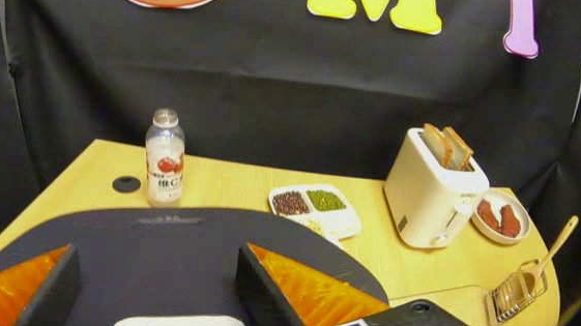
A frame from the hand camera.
[request] How far is the spot at x=354, y=300 from where the picture was taken? No need to be exact. Reply in plain English.
[reply] Estimated at 11 cm.
[request] Based on this photo, what's the distance between the spot at x=285, y=17 and the spot at x=405, y=129? No need to be exact. Reply in plain English.
[reply] 41 cm or so.
[request] How far apart, point to point, are the spot at x=381, y=94 and the spot at x=309, y=67? No need to be exact. Reply in plain English.
[reply] 18 cm
[request] In this picture, how far from the camera is the spot at x=191, y=183? No need to be exact. Reply in plain English.
[reply] Close to 65 cm.
[request] Please compute the straight-line distance between the spot at x=191, y=183 and the spot at x=369, y=305. No need to be exact. Reply in plain English.
[reply] About 59 cm.
